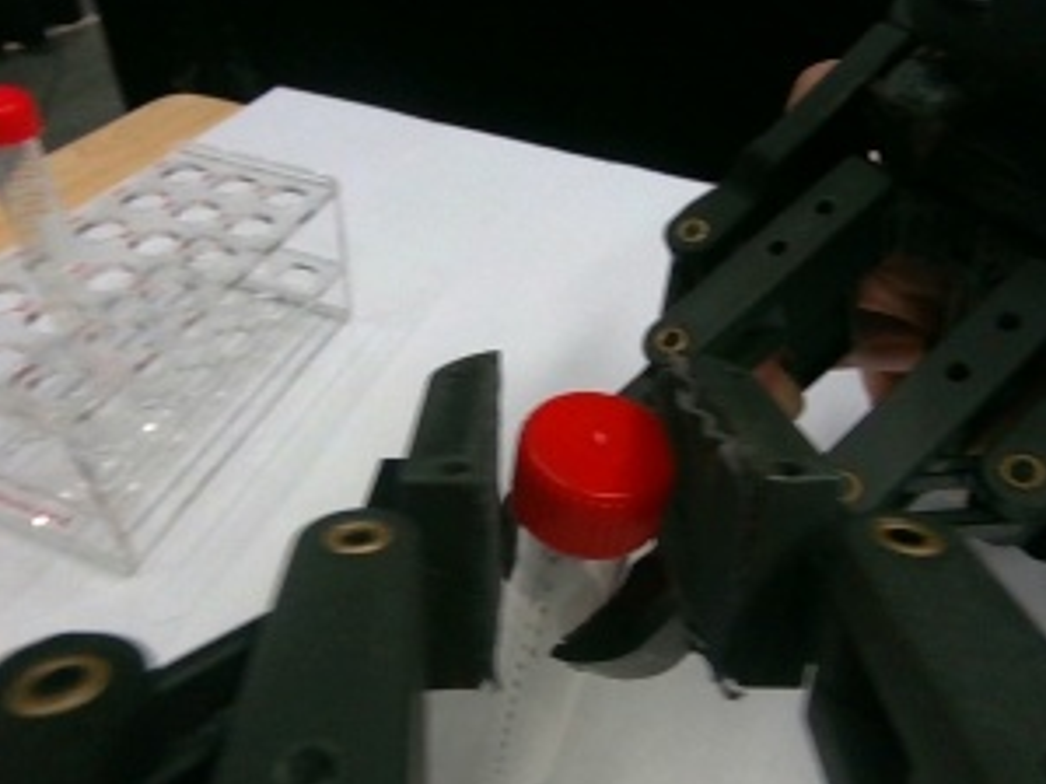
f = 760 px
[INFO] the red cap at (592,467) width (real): 1.9 cm.
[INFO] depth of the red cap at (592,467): 9.0 cm.
